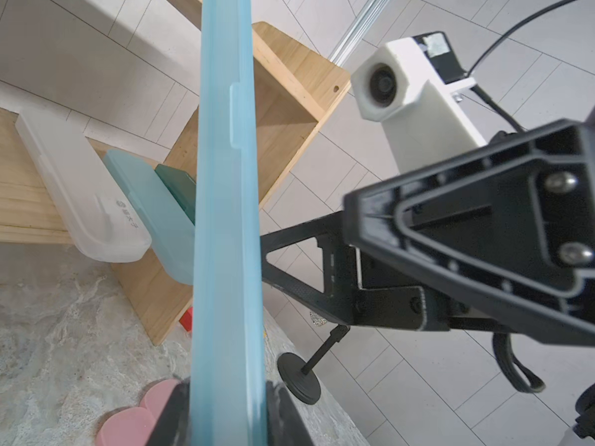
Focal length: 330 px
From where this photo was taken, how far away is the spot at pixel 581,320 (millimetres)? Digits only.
118
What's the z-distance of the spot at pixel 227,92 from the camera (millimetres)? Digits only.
111
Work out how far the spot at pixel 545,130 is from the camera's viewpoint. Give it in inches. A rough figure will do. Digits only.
5
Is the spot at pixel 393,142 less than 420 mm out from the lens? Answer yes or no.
yes
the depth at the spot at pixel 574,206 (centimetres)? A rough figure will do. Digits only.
12
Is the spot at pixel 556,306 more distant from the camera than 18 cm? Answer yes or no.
no
